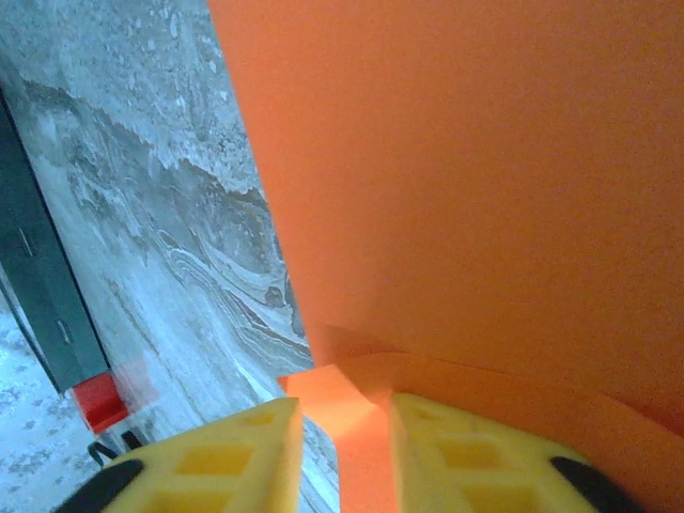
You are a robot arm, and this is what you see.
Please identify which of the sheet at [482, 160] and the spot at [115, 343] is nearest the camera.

The sheet at [482, 160].

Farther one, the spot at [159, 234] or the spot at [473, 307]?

The spot at [159, 234].

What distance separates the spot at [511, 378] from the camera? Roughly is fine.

About 7 cm.

